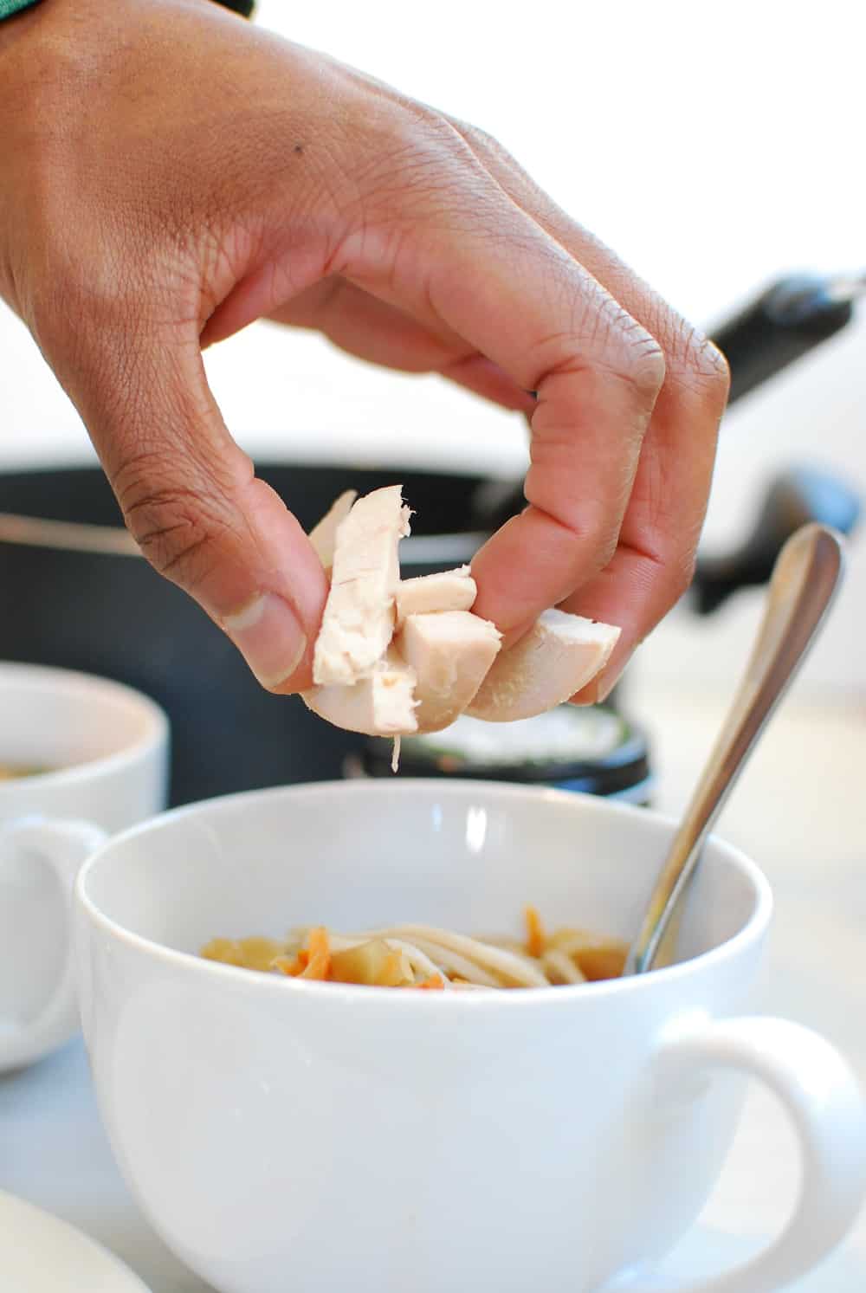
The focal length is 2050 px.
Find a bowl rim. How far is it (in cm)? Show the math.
Location: (425, 999)
Opposite edges: (74, 896), (772, 912)
Span in the image = √((772 − 74)² + (912 − 896)²) = 698 px
True span ≈ 10.5 cm
Distance = focal length × true span / span in the image = 2050 × 10.5 / 698 = 30.8 cm
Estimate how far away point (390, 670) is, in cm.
32.4
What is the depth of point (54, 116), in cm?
32.4
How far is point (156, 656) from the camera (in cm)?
50.2
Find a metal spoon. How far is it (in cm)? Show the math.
Location: (747, 714)
Opposite edges: (627, 973), (829, 532)
Span in the image = √((829 − 627)² + (973 − 532)²) = 485 px
True span ≈ 9.3 cm
Distance = focal length × true span / span in the image = 2050 × 9.3 / 485 = 39.3 cm
